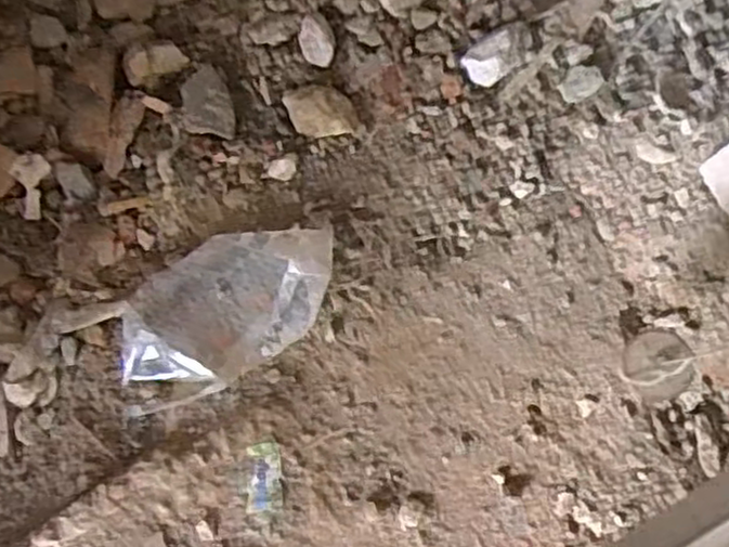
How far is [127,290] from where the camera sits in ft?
1.917

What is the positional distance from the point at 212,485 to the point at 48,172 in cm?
27.8

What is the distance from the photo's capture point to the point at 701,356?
22.58 inches

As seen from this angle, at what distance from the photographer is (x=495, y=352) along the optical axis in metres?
0.565

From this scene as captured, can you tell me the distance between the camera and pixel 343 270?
0.590m

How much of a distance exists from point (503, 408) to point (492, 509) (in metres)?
0.071

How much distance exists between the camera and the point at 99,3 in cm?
64.0

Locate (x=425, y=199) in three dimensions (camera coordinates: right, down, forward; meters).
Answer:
(0.043, -0.053, 0.598)

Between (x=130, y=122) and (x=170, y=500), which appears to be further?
(x=130, y=122)

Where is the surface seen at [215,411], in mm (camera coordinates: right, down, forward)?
(-109, 100, 561)

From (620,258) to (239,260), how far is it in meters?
0.270

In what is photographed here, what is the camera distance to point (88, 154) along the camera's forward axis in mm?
612

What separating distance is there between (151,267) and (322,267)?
13.3 centimetres

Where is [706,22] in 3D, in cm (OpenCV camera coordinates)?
(23.4, -17.2, 59.2)

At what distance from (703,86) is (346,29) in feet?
0.846

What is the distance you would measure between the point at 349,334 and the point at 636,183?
0.730ft

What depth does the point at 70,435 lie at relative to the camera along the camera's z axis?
566 millimetres

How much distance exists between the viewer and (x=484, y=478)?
55.4 cm

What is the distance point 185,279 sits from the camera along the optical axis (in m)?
0.586

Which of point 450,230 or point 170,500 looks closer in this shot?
point 170,500
